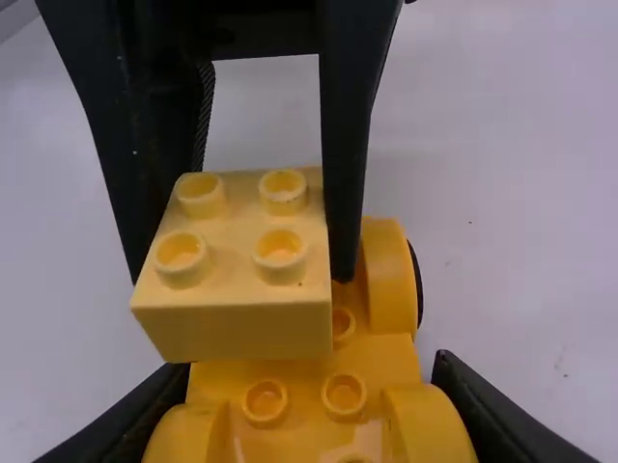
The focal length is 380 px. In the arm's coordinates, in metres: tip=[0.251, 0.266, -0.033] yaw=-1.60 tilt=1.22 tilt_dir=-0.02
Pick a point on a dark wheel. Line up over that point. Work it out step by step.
Dark wheel: at (419, 286)
Where the gripper would land: (313, 374)
Offset right in the image ≈ 0.027 m
Offset up in the image ≈ 0.017 m
Image right, in the arm's axes = (cos(yaw), sin(yaw)) = (cos(-1.60), sin(-1.60)) = (-0.029, -1.000)
Image up, in the arm's axes = (-sin(yaw), cos(yaw)) = (1.000, -0.029)
Move = offset right × image right + offset up × image up = 0.027 × (-0.029, -1.000) + 0.017 × (1.000, -0.029) = (0.016, -0.027) m
Goal = tip + move = (0.251, 0.266) + (0.016, -0.027) = (0.267, 0.239) m
Length of the move = √(0.016² + (-0.027)²) = 0.031 m
Lined up before moving (within 0.02 m)? 0.031 ≥ 0.02, so no
